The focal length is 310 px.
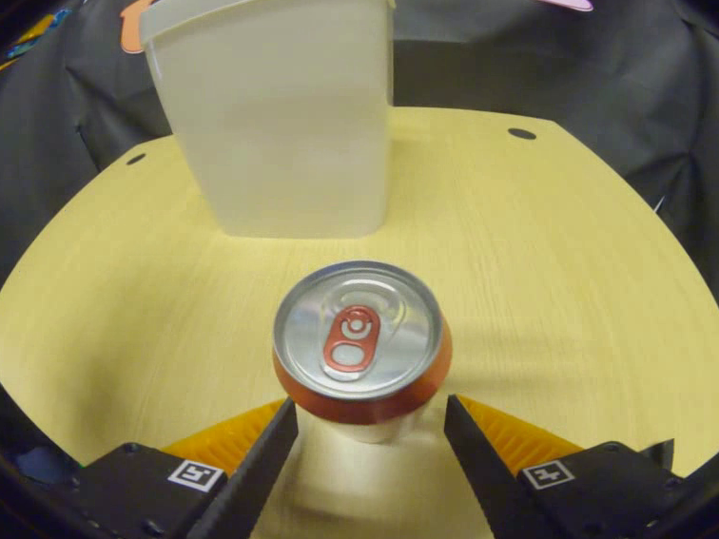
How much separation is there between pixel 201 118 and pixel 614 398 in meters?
0.39

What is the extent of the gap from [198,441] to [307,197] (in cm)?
22.1

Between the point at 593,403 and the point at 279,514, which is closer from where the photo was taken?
the point at 279,514

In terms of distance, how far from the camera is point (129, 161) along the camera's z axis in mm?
586

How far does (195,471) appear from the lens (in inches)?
2.43

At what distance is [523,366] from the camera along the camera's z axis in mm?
175

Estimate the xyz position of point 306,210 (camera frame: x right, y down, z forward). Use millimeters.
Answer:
(-46, -59, 266)

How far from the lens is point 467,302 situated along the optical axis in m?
0.22

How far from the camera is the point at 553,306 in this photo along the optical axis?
20.5cm

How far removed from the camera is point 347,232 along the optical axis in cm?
28.0

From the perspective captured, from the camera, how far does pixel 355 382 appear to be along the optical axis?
85mm

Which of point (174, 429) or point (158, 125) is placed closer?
point (174, 429)

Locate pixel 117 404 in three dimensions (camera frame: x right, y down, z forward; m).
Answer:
(-0.198, 0.117, 0.169)

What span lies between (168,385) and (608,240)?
43.2cm

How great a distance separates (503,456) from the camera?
0.265 ft

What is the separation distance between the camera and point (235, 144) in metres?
0.22

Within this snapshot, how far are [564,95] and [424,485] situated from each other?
0.79 m

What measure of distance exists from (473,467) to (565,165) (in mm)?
466

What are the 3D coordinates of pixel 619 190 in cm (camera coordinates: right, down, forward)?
(37.4, -14.2, 32.1)

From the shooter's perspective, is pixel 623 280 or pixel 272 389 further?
pixel 623 280

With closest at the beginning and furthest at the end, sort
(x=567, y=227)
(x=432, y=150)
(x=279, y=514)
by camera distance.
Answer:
(x=279, y=514) → (x=567, y=227) → (x=432, y=150)

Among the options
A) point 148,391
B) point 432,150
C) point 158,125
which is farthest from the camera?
point 158,125
